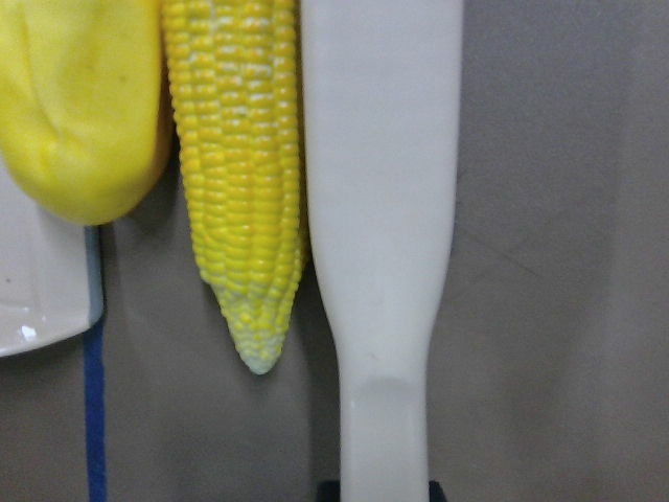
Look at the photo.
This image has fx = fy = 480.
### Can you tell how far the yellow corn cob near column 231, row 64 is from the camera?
13.5 cm

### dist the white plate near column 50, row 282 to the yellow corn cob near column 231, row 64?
12.6 cm

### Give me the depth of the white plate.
19.7 cm

